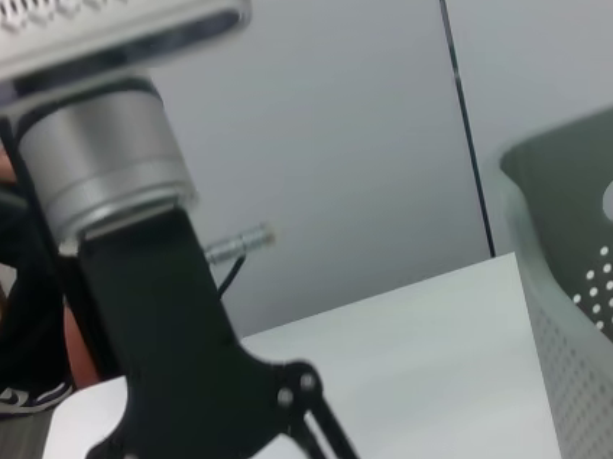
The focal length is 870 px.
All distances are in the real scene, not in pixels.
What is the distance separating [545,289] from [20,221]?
1915mm

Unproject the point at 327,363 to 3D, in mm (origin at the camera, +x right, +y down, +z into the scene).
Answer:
(16, 103, 674)

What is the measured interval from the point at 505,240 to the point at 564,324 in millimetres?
530

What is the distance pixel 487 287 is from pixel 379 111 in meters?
0.20

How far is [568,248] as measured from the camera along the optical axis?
1.513ft

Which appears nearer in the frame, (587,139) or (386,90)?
(587,139)

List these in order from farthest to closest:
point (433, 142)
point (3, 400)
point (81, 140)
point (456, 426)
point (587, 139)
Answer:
point (3, 400)
point (433, 142)
point (456, 426)
point (587, 139)
point (81, 140)

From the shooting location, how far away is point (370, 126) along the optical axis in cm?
80.5

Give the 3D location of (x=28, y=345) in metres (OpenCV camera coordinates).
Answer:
(-0.702, 0.294, 2.233)

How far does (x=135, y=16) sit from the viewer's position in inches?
11.17

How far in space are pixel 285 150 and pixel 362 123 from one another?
75mm

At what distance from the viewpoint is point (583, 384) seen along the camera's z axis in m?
0.36

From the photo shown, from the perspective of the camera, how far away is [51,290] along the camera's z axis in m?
2.19

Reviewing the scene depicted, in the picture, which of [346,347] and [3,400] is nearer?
[346,347]

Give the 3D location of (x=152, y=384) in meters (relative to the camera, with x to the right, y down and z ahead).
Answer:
(-0.061, 0.062, 0.350)

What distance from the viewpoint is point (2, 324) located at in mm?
2238

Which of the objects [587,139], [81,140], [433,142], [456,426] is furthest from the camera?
[433,142]

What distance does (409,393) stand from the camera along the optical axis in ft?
1.97

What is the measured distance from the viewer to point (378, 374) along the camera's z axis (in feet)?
2.09

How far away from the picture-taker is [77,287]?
3.812 ft

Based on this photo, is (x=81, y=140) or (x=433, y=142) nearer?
(x=81, y=140)

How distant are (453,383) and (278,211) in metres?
0.29

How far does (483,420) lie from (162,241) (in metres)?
0.29
